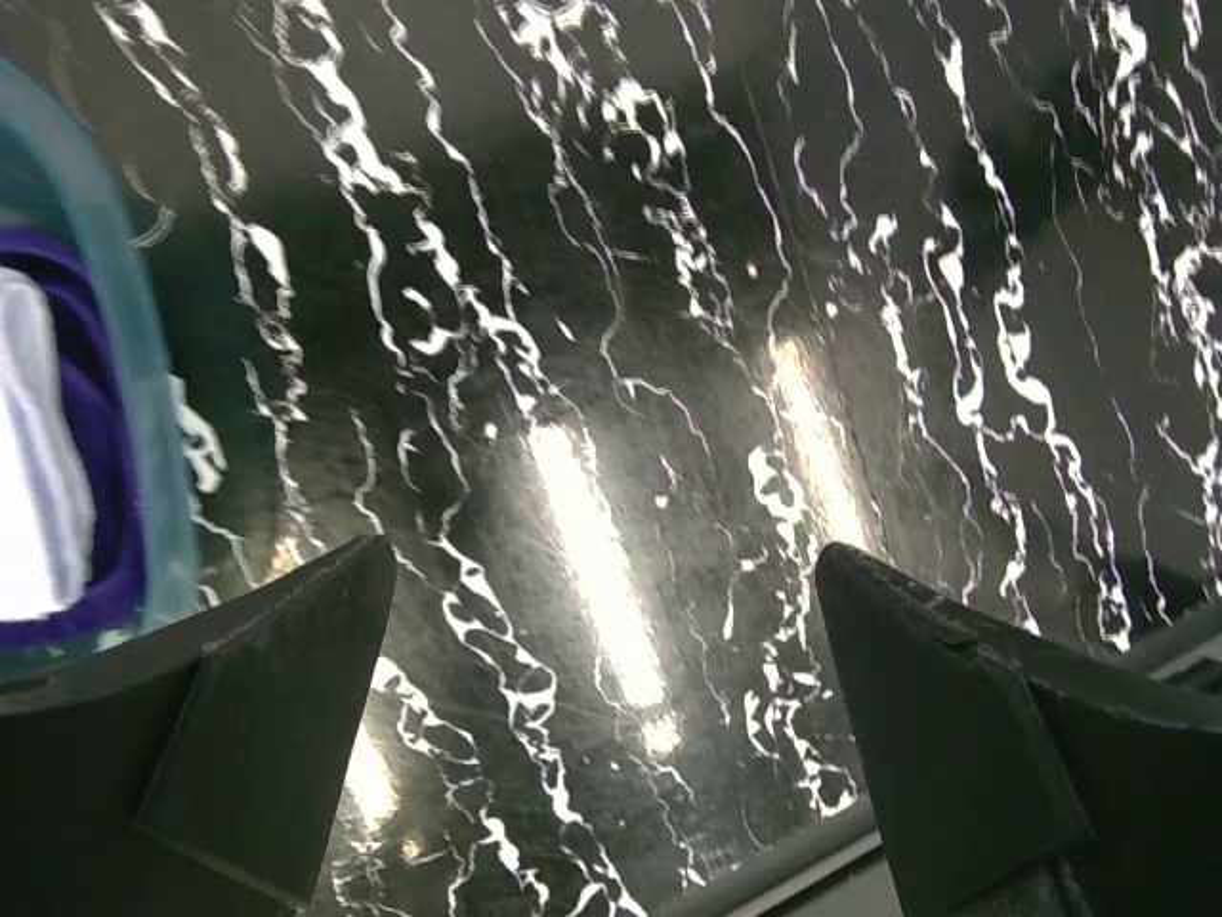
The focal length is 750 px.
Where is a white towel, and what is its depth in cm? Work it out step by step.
Position in the image: (44, 486)
Edge pixels: (47, 306), (47, 616)
Size in pixels = 616 - 306 = 310 px
Physical size ≈ 10.7 cm
Depth = focal length × physical size / size in pixels = 750 × 10.7 / 310 = 25.9 cm
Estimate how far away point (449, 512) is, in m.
0.34
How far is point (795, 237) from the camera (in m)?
0.39
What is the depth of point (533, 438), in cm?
35.2
